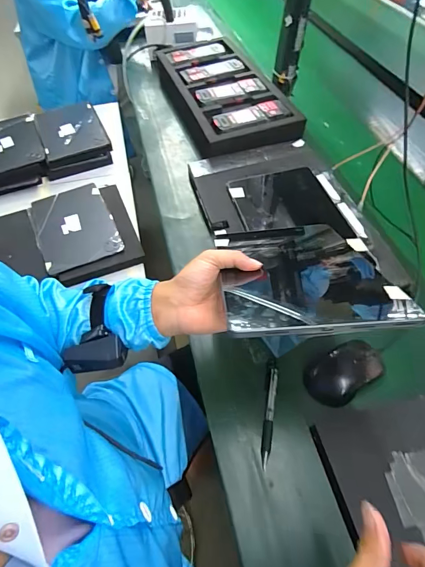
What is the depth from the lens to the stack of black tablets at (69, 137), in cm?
103.2
